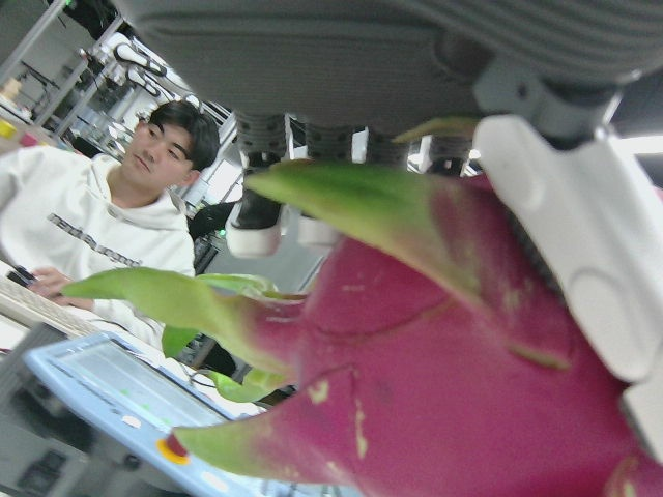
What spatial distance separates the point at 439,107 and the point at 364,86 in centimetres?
1.6

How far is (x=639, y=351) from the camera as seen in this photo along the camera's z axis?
0.213 feet

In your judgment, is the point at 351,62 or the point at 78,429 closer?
the point at 351,62

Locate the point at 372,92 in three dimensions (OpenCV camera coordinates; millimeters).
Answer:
(7, -28, 87)

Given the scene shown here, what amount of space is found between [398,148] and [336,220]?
1.32 inches

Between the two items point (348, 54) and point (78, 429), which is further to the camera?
point (78, 429)

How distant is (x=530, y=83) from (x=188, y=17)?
54 millimetres

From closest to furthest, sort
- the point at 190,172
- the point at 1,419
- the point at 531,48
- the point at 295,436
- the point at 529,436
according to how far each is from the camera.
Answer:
1. the point at 531,48
2. the point at 529,436
3. the point at 295,436
4. the point at 1,419
5. the point at 190,172

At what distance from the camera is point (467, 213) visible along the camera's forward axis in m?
0.089

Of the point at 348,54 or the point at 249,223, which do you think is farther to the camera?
the point at 249,223

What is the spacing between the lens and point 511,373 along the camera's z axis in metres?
0.085

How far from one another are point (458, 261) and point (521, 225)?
0.013m

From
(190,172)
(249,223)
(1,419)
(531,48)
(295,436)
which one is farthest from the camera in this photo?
(190,172)

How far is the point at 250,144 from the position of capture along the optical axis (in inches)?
5.04

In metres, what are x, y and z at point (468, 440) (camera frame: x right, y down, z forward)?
(0.025, 0.036, 0.089)

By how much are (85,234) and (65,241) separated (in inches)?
1.65

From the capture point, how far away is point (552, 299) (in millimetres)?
82

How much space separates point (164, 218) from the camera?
3.876ft

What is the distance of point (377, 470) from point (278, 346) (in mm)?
36

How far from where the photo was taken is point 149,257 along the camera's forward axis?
3.761 feet

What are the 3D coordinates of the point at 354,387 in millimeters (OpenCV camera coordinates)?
(4, 29, 99)

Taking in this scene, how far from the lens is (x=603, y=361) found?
0.075 meters

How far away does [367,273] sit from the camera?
0.328 feet
